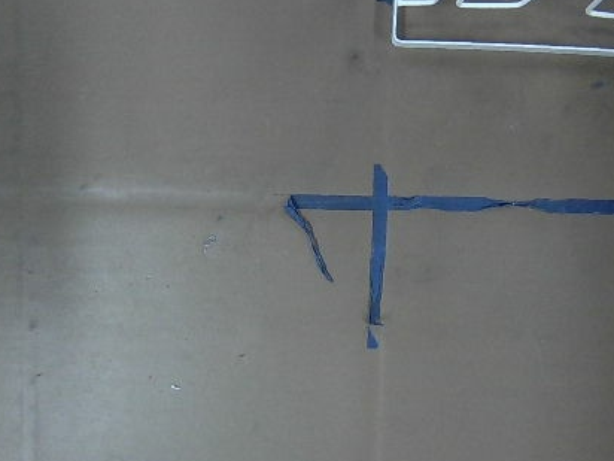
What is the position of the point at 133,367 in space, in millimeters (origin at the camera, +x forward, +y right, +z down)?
(492, -124, 98)

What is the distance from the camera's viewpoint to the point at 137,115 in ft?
1.577

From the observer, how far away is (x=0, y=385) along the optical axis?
49.5cm

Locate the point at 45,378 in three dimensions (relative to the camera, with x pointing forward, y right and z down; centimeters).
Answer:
(49.3, -18.8, 10.6)

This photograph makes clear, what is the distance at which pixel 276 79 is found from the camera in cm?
47.7

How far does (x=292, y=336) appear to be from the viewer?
1.600 feet

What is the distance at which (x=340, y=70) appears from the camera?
0.476 m

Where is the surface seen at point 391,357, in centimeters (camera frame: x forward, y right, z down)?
(48.7, 5.9, 8.9)

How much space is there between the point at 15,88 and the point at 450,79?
0.301m

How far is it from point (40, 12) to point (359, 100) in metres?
0.228

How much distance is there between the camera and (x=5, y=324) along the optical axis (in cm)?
49.2

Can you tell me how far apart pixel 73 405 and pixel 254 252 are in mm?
171

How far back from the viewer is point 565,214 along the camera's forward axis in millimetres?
478

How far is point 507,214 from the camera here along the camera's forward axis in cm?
47.9

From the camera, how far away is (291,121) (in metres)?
0.479

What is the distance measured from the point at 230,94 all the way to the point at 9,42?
0.158m

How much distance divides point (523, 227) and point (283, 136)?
17.6cm

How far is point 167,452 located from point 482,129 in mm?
318
